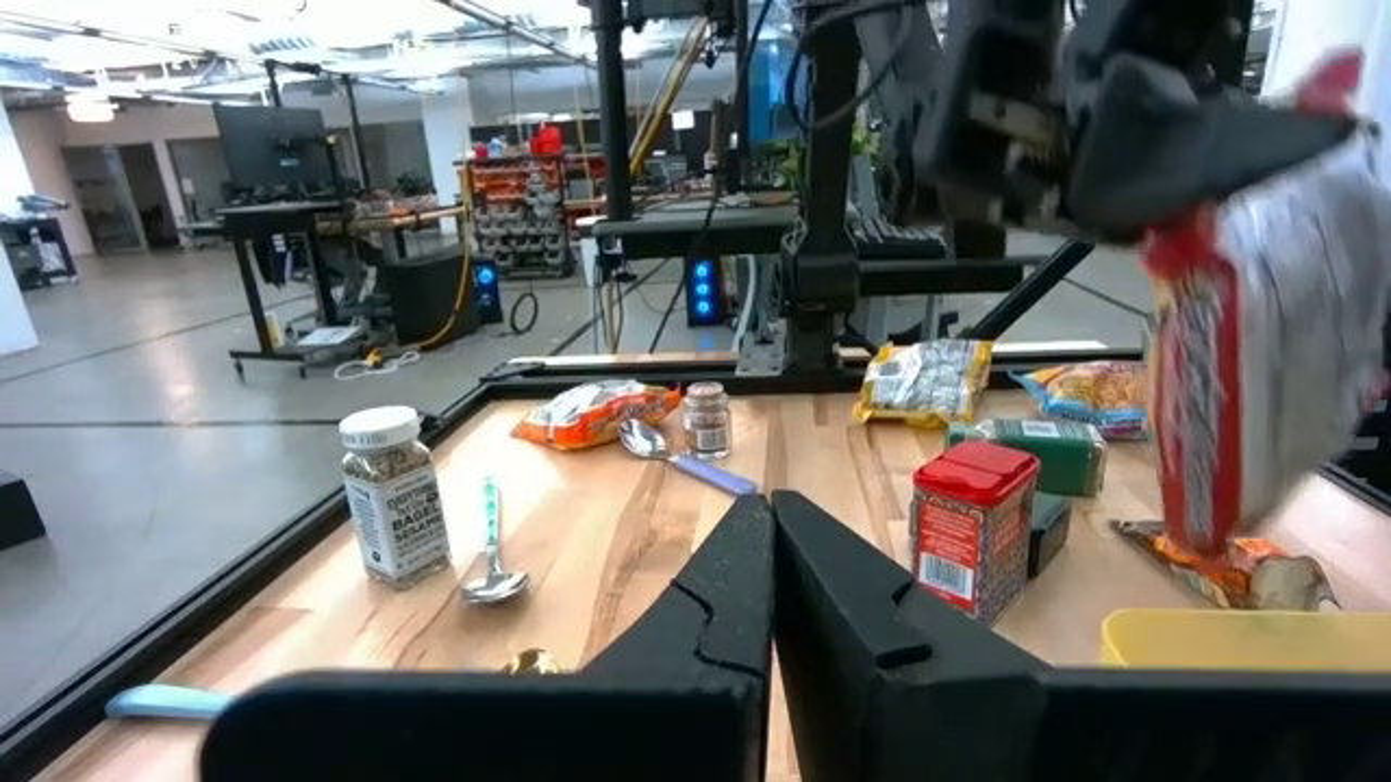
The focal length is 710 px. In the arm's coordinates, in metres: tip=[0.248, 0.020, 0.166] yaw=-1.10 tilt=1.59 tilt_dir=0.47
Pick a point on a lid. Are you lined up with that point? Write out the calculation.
Lid: at (979, 470)
Where the gripper would land if lowered vertically: below the image
Offset right in the image: about 0.128 m
Offset up in the image: about 0.241 m
Image right, in the arm's axes = (cos(yaw), sin(yaw)) = (cos(-1.10), sin(-1.10)) = (0.454, -0.891)
Image up, in the arm's axes = (-sin(yaw), cos(yaw)) = (0.891, 0.454)
Move = offset right * image right + offset up * image up = 0.128 * (0.454, -0.891) + 0.241 * (0.891, 0.454) = (0.273, -0.005) m
Goal = tip + move = (0.248, 0.020) + (0.273, -0.005) = (0.521, 0.015) m
Length of the move = sqrt(0.273^2 + (-0.005)^2) = 0.273 m
Lined up (within 0.02 m)? 0.273 >= 0.02, so no
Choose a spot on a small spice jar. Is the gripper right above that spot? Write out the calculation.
Small spice jar: at (387, 465)
Where the gripper would land if lowered vertically: below the image
Offset right in the image: about -0.209 m
Offset up in the image: about 0.294 m
Image right, in the arm's axes = (cos(yaw), sin(yaw)) = (cos(-1.10), sin(-1.10)) = (0.454, -0.891)
Image up, in the arm's axes = (-sin(yaw), cos(yaw)) = (0.891, 0.454)
Move = offset right * image right + offset up * image up = -0.209 * (0.454, -0.891) + 0.294 * (0.891, 0.454) = (0.167, 0.320) m
Goal = tip + move = (0.248, 0.020) + (0.167, 0.320) = (0.415, 0.340) m
Length of the move = sqrt(0.167^2 + 0.320^2) = 0.361 m
Lined up (within 0.02 m)? 0.361 >= 0.02, so no
